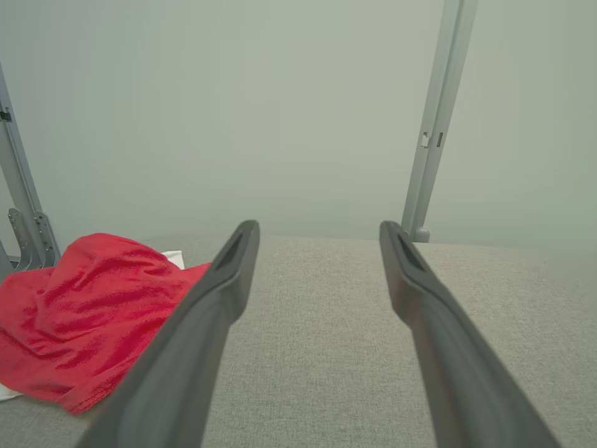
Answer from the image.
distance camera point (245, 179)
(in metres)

0.76

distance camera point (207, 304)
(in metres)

0.07

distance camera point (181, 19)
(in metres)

0.61

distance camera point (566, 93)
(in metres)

0.64

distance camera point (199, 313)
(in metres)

0.07

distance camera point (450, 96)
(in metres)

0.66

